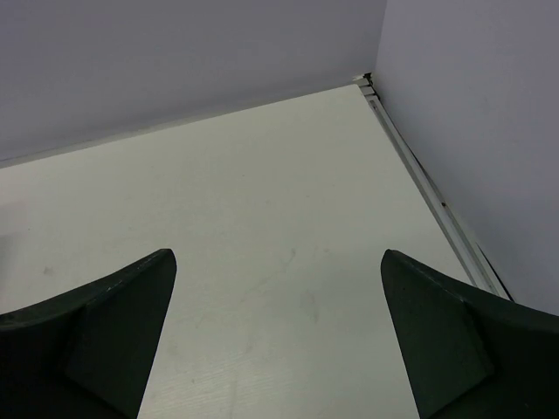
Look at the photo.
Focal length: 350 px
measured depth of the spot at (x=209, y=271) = 52.6cm
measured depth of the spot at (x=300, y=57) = 68.3cm
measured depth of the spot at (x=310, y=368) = 44.1cm
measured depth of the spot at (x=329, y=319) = 47.1cm
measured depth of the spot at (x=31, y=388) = 6.5cm
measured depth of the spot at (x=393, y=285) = 13.4cm
